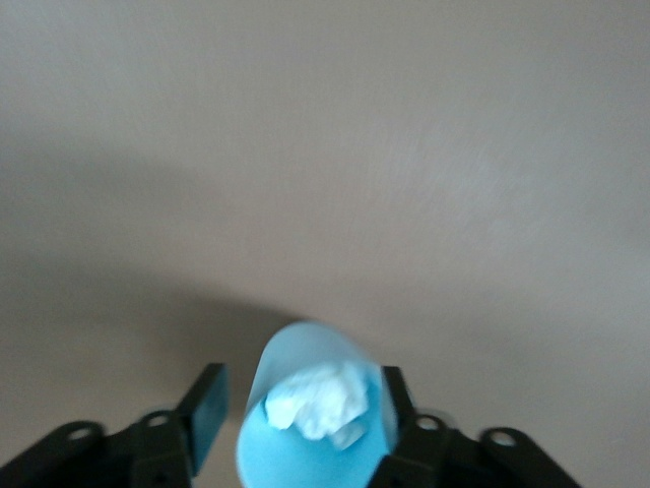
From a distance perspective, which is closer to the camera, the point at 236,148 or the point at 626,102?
the point at 236,148

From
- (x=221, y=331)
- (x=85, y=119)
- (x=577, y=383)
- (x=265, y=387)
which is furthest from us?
(x=577, y=383)

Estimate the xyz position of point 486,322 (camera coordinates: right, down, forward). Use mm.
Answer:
(101, 47, 249)

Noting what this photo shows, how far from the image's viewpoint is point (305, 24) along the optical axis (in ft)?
0.659

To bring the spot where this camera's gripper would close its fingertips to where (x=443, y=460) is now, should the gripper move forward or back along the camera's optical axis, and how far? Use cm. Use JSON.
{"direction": "back", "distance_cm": 6.5}

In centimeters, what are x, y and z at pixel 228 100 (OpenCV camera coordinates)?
(-5.2, -7.7, 20.4)

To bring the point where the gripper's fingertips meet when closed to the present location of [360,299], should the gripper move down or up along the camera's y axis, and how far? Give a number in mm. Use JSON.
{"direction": "up", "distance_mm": 32}

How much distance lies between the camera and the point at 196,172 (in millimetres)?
209

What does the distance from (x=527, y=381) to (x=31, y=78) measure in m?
0.334

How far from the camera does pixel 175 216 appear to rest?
0.212m

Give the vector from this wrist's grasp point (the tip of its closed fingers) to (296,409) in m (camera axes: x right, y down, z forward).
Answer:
(-0.004, 0.011, 0.014)

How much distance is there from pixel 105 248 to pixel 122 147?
0.179 feet

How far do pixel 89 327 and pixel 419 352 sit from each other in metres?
0.194

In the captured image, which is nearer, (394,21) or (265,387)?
(265,387)

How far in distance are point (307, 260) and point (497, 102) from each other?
0.460 feet

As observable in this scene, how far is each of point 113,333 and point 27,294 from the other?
0.048 metres

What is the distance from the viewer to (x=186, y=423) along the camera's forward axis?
0.121 m

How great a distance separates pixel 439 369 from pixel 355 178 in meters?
0.132

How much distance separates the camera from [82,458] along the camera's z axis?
3.95 inches

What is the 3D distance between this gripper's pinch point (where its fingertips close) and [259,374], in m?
0.040

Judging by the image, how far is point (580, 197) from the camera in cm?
24.0

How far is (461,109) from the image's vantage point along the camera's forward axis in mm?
219

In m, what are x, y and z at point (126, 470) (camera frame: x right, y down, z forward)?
(-0.052, 0.057, 0.100)

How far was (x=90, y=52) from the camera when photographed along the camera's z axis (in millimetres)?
191

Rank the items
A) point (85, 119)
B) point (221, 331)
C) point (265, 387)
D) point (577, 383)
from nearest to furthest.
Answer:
1. point (265, 387)
2. point (85, 119)
3. point (221, 331)
4. point (577, 383)

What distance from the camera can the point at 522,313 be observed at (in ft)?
0.822
